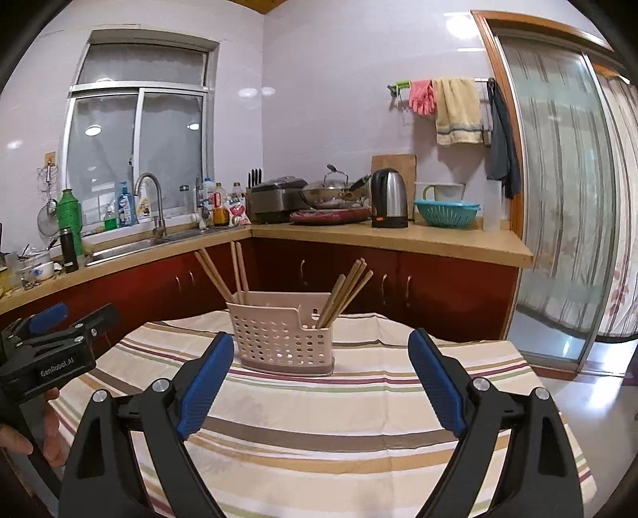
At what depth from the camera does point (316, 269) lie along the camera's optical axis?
3.122 ft

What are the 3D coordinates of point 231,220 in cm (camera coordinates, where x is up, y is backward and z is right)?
(27.5, -131.5, -50.5)

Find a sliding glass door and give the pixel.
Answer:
(559, 199)

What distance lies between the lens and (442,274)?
651mm

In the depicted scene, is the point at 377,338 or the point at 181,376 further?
the point at 377,338

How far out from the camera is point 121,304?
2.223 ft

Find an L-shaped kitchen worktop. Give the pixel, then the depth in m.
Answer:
[390, 239], 0.719 m

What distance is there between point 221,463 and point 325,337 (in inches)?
10.46

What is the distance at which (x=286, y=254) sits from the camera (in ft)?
3.38

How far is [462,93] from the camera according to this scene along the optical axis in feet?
2.52

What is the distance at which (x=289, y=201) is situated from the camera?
1.23 meters

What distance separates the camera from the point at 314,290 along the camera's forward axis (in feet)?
3.24

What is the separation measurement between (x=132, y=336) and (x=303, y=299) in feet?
1.74

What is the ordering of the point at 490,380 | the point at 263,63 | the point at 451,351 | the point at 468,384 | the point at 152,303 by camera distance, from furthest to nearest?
the point at 263,63
the point at 152,303
the point at 451,351
the point at 490,380
the point at 468,384

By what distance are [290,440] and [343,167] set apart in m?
1.41

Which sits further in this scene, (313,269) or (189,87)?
(189,87)

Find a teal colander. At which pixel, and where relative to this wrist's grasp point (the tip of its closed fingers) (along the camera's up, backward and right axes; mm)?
[447,211], offset (258, -712, 492)

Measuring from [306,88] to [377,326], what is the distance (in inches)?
63.85

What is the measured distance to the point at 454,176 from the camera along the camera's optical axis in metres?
1.01

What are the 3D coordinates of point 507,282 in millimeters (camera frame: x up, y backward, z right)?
(-37, -529, 517)

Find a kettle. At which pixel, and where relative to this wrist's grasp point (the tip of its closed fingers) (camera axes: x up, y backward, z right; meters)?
[389,204], offset (0.276, -0.732, 0.254)
